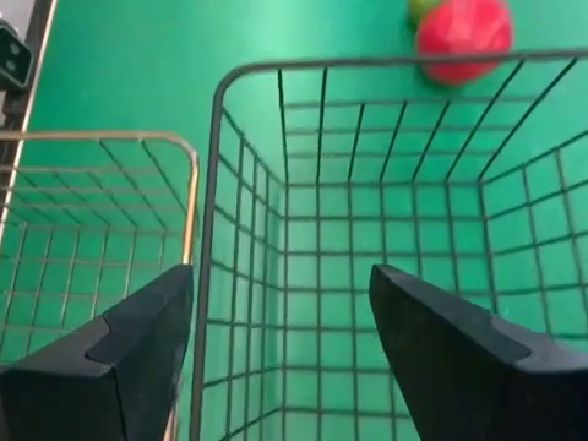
The actual distance between the spot at (479, 192) and the spot at (74, 23) is close to 414 millimetres.
The actual distance between the spot at (501, 301) and the spot at (141, 413) is close to 294 millimetres.
The actual distance between the spot at (363, 379) and the spot at (118, 158) is close to 271 millimetres.
Looking through the camera, the spot at (479, 192) is about 326 millimetres away.
